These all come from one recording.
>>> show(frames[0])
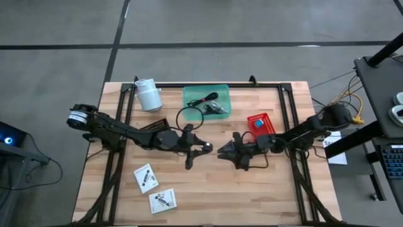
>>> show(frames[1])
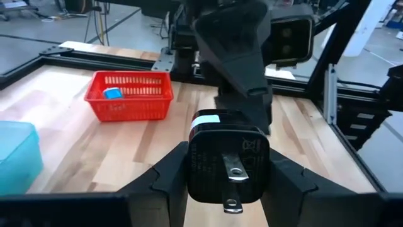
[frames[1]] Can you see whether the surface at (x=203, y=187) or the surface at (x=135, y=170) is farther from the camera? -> Probably the surface at (x=135, y=170).
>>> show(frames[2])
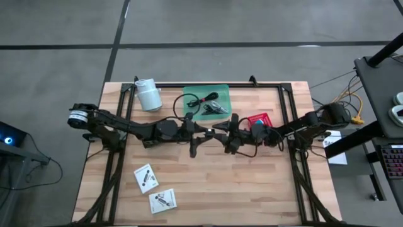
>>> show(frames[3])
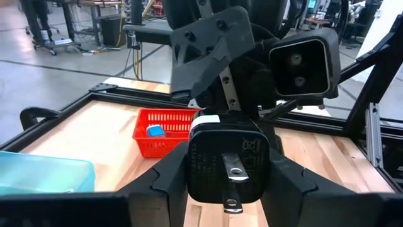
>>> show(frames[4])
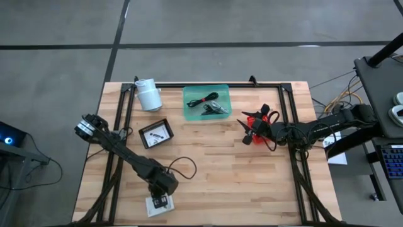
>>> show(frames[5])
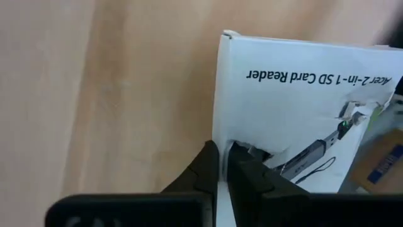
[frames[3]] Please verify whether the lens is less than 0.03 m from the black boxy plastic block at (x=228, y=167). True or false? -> false
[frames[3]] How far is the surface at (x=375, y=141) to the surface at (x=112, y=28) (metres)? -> Best guess: 3.977 m.
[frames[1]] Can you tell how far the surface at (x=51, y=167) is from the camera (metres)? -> About 0.305 m from the camera.
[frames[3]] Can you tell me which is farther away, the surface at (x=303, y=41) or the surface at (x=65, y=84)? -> The surface at (x=65, y=84) is the farther one.
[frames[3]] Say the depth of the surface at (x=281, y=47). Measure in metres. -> Looks like 0.159 m.
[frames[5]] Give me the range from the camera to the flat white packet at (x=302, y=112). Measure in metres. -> About 0.102 m.
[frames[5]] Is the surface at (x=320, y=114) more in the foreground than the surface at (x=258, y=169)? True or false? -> false
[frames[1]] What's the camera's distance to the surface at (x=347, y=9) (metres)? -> Close to 0.435 m.
